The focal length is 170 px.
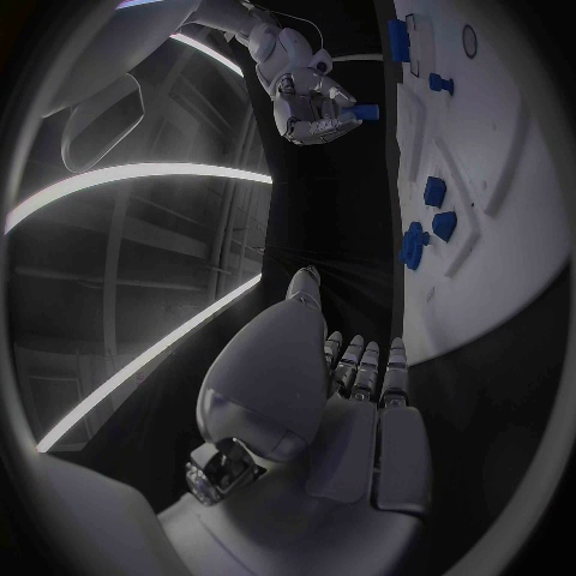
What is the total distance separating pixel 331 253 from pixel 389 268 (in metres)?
0.456

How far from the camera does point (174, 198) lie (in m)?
1.684

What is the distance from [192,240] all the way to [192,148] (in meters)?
1.097

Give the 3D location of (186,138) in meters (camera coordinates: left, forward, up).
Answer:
(1.438, 1.622, 1.666)

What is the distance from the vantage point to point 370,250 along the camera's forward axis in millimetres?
1114

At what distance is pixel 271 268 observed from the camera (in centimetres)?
153.6

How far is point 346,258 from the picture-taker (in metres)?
1.209

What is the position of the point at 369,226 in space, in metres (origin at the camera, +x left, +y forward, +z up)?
(-0.595, 1.108, 0.375)

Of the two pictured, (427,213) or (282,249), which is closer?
(427,213)

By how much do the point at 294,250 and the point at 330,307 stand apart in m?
0.553

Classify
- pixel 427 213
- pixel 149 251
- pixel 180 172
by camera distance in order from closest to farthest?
pixel 427 213, pixel 180 172, pixel 149 251

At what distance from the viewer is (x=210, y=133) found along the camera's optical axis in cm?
190.6

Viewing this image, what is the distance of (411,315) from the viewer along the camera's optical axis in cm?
19.6

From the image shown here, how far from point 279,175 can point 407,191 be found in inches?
57.77

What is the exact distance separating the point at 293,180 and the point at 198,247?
1521 mm

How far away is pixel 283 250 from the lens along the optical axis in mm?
1494

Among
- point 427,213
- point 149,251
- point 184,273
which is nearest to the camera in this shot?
point 427,213

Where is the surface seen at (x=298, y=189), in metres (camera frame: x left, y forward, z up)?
(-0.075, 1.400, 0.737)

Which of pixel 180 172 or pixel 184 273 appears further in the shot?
pixel 184 273

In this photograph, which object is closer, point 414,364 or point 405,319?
point 414,364

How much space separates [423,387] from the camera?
0.414 ft

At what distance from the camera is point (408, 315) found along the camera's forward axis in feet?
0.678

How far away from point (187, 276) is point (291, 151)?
188.2cm
